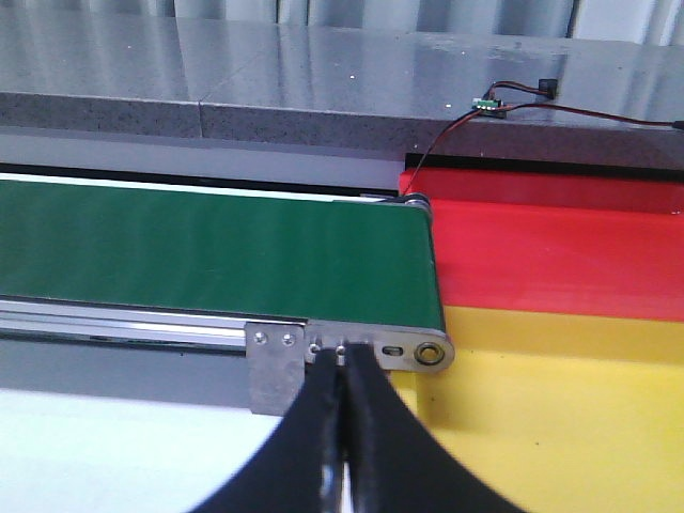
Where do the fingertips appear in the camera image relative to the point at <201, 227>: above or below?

The fingertips appear below the point at <201, 227> in the camera image.

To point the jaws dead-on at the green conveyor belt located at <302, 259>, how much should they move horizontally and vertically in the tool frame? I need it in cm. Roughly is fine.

The alignment correction needed for the green conveyor belt located at <302, 259> in the end effector's frame is 3 centimeters to the left and 6 centimeters down.

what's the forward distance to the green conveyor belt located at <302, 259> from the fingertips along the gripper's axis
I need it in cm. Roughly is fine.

Counting only the direction the gripper points, the green conveyor belt located at <302, 259> is ahead of the jaw tips by 22 centimeters.

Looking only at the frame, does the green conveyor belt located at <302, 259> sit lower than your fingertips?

No.

